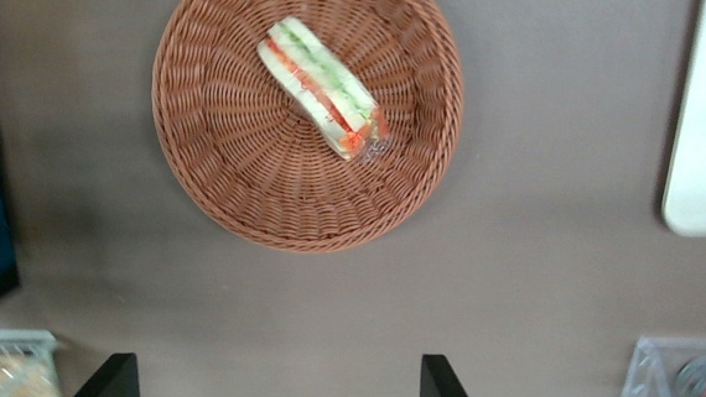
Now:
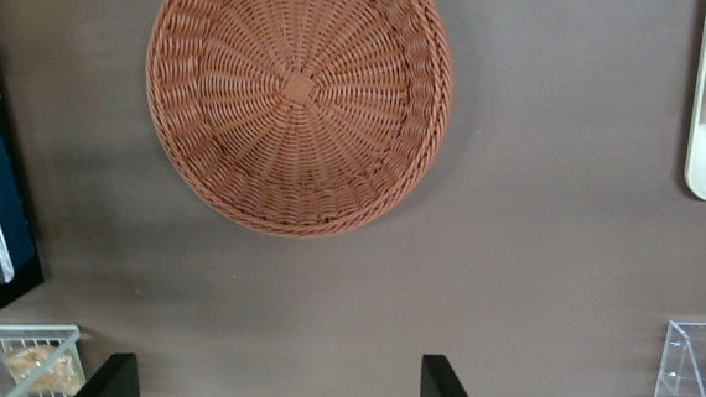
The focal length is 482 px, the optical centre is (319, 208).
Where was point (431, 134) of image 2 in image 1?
[439, 157]
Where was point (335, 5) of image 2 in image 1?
[349, 24]
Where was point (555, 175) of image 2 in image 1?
[546, 200]
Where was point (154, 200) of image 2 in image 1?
[145, 207]
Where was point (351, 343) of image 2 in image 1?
[339, 355]
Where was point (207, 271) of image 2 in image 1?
[197, 281]
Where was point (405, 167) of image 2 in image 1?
[410, 188]
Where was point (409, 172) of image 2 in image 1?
[414, 193]
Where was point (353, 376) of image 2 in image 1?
[339, 388]
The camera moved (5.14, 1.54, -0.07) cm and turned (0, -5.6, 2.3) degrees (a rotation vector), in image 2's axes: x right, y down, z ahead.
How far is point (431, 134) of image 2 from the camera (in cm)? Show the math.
Match in image 1: (439, 157)
Lens distortion: small
Corrected for the turn = (439, 157) rotated by (0, 5.6, -2.3) degrees = (488, 150)
Disparity in x = 488 − 431 = 57 px
Pixels from centre = 488 − 319 = 169 px
Depth = (focal length × move right − pixels from centre × move ahead) / disparity = (482 × 5.14 − 169 × (-0.07)) / 57 = (2477.48 − (-11.83)) / 57 = 2489.31 / 57 = 43.7 cm
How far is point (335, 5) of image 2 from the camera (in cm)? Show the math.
Match in image 1: (349, 24)
Lens distortion: small
Corrected for the turn = (349, 24) rotated by (0, 5.6, -2.3) degrees = (389, 20)
Disparity in x = 389 − 335 = 54 px
Pixels from centre = 389 − 319 = 70 px
Depth = (focal length × move right − pixels from centre × move ahead) / disparity = (482 × 5.14 − 70 × (-0.07)) / 54 = (2477.48 − (-4.9)) / 54 = 2482.38 / 54 = 46.0 cm
